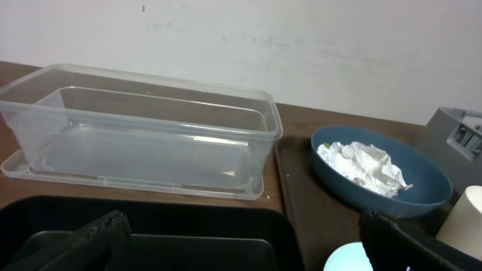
- To move the brown serving tray at column 324, row 217 toward the middle of the image, do I slide it left or right?
- left
- Sweeping your eyes across from the right edge, would the bowl at column 429, row 191 be seen before or after the midpoint?
- before
